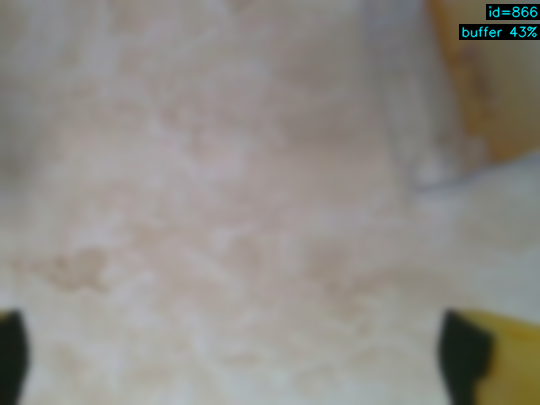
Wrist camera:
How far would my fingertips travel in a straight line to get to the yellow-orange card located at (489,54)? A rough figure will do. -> Looks like 6 in.
